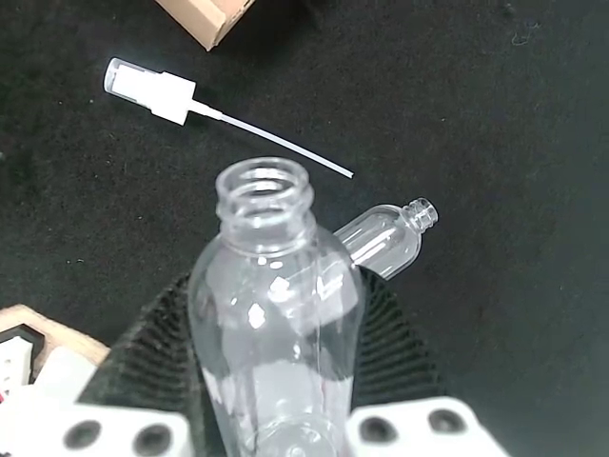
Comparing pixel column 532, row 170 with pixel column 186, row 135, the nearer to the camera is pixel column 186, row 135.
Weighing pixel column 592, row 143 against the uncapped bottle seen at column 384, row 238 for camera distance, the nearer is the uncapped bottle seen at column 384, row 238.
Pixel column 265, row 126 lies at roughly 251 mm from the camera.
The distance separating the uncapped bottle seen at column 384, row 238 and pixel column 405, row 100 is roughly 89 mm.
